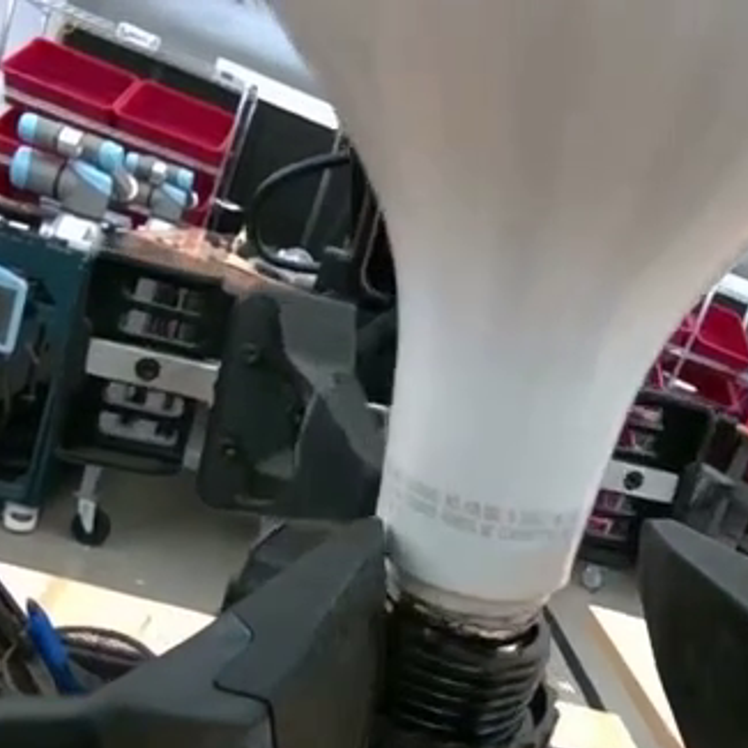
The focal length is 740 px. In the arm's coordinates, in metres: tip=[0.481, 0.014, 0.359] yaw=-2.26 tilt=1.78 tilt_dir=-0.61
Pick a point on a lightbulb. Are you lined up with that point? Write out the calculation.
Lightbulb: pixel (597, 136)
Spot straight below the gripper: (494, 608)
Gap right in the picture: about -0.012 m (measured in the arm's xy plane; from this camera angle, the point appears right of the landing spot)
Gap up in the picture: about -0.024 m (measured in the arm's xy plane; from this camera angle, the point appears above the landing spot)
Picture right, in the arm's axes = (cos(yaw), sin(yaw)) = (cos(-2.26), sin(-2.26)) = (-0.636, -0.772)
Picture up, in the arm's axes = (-sin(yaw), cos(yaw)) = (0.772, -0.636)
Move = gap right * picture right + gap up * picture up = -0.012 * (-0.636, -0.772) + (-0.024) * (0.772, -0.636) = (-0.011, 0.025) m
New position = tip + move = (0.481, 0.014) + (-0.011, 0.025) = (0.470, 0.039) m
Distance to move = sqrt((-0.011)^2 + 0.025^2) = 0.027 m
Lined up (within 0.02 m)? 0.027 >= 0.02, so no
